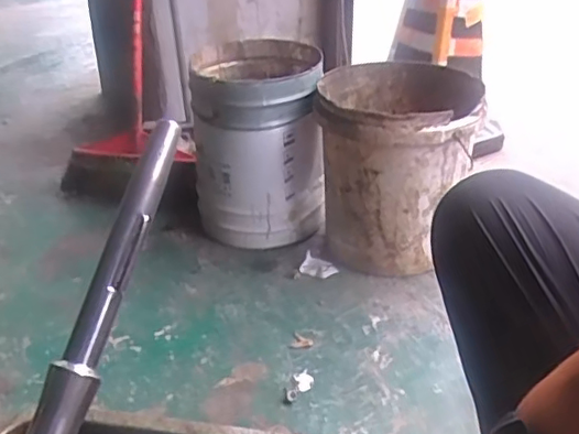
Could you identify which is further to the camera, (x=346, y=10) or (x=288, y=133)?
(x=346, y=10)

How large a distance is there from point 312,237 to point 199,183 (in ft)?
0.850

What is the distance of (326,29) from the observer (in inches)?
68.66

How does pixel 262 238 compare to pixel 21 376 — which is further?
pixel 262 238

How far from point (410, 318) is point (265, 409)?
0.998 feet

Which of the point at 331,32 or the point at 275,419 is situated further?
the point at 331,32

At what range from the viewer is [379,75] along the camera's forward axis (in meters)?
1.240

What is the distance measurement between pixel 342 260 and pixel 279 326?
0.734ft

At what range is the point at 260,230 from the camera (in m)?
1.219

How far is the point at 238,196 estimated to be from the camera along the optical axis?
3.901 ft

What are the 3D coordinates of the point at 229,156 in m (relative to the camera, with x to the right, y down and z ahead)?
(-0.108, -0.107, 1.141)

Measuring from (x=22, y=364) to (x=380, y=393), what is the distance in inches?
21.34

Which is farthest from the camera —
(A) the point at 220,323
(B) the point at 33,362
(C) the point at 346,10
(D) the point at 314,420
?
(C) the point at 346,10

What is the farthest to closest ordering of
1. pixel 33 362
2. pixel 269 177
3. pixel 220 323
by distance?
1. pixel 269 177
2. pixel 220 323
3. pixel 33 362

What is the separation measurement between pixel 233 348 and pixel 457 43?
113.5 centimetres

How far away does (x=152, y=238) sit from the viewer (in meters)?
1.233

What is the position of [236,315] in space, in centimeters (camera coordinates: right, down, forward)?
(-9.1, 16.7, 107.7)

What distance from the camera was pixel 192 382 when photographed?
3.058 feet

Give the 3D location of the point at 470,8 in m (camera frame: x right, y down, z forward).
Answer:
(0.490, -0.564, 1.746)

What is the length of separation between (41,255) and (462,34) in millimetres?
1220

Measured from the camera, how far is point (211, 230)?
1325 mm

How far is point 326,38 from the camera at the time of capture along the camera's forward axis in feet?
5.801

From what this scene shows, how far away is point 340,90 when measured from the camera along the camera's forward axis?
1.242 metres
